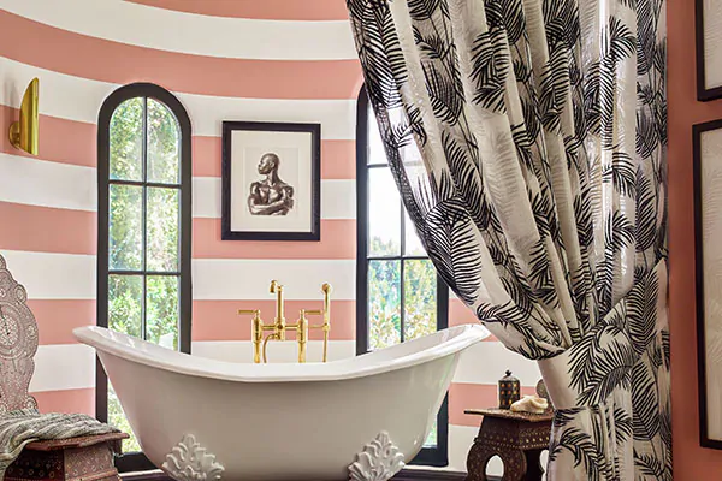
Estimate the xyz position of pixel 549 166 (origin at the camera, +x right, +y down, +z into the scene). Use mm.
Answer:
(469, -184, 2242)

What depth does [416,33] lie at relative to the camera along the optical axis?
7.27 ft

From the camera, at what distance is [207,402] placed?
10.8 ft

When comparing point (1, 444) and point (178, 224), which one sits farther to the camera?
point (178, 224)

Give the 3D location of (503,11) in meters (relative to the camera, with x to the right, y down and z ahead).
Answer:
(0.35, -0.57, 2.22)

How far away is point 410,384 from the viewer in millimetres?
3471

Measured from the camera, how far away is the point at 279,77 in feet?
15.8

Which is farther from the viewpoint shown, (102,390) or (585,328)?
(102,390)

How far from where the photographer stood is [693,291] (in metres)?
2.28

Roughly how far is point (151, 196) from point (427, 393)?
190 centimetres

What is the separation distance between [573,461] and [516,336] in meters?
0.33

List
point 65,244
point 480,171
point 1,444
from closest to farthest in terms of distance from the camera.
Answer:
1. point 480,171
2. point 1,444
3. point 65,244

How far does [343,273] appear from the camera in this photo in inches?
188

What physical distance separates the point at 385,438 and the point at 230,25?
2.45 meters

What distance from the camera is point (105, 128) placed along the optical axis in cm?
444

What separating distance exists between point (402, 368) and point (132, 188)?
1896 millimetres

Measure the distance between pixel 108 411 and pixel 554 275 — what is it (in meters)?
2.91

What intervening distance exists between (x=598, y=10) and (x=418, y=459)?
2.83 m

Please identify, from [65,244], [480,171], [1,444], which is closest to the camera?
[480,171]

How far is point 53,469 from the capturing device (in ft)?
9.84

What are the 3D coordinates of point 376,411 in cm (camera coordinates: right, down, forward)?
(6, 65, 342)

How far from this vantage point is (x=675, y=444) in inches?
91.4

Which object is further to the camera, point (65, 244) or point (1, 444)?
point (65, 244)
